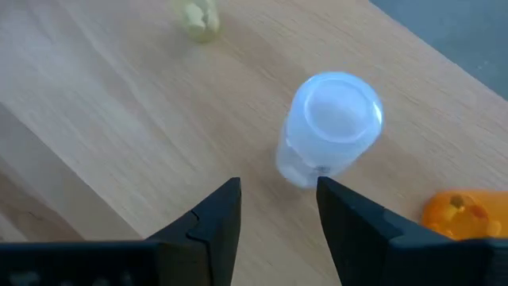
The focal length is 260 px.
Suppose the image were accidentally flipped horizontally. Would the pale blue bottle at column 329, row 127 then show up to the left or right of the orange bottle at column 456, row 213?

right

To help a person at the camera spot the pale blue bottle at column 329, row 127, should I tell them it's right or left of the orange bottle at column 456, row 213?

left

